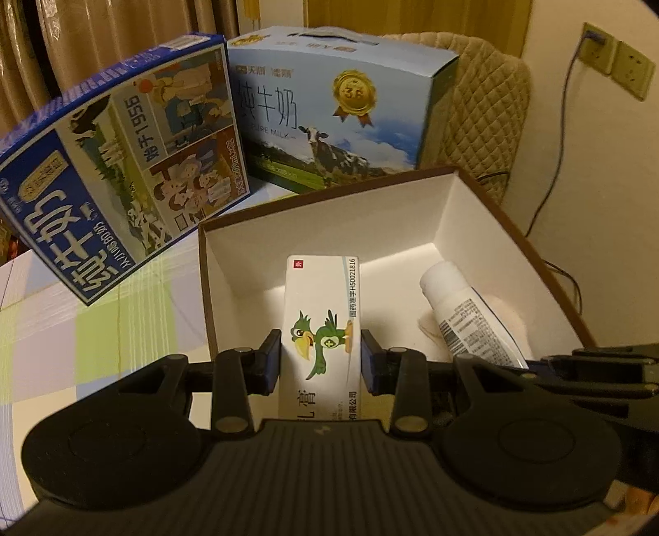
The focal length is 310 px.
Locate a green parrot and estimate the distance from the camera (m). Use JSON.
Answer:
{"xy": [331, 333], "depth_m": 0.142}

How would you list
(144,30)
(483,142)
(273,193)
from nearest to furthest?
(273,193) < (483,142) < (144,30)

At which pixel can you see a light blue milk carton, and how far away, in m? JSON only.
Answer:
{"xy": [342, 111], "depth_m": 0.282}

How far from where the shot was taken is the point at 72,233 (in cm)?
24.5

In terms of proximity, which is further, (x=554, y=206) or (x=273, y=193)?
(x=554, y=206)

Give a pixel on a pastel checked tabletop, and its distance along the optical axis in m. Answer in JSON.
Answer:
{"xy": [82, 330], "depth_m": 0.288}

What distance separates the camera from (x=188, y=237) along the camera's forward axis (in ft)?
1.23

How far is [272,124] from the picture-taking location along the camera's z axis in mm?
346

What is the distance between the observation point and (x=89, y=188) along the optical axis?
236 mm

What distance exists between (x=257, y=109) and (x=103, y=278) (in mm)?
281

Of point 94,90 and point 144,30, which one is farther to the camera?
point 144,30

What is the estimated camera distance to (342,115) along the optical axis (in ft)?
0.94

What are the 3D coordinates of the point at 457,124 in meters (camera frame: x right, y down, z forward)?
(0.253, -0.259, 0.497)

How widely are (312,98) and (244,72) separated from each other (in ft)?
0.32

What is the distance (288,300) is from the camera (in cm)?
14.9

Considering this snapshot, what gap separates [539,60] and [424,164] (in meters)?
0.52

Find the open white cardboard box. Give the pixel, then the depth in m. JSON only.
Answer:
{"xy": [412, 215], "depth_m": 0.304}

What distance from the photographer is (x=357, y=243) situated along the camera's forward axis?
12.18 inches

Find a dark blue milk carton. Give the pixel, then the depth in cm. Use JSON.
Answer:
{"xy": [115, 165], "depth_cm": 24.5}

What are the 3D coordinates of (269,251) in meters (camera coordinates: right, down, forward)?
(-0.048, -0.010, 0.276)

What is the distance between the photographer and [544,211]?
0.60 m

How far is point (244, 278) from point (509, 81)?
1.981ft
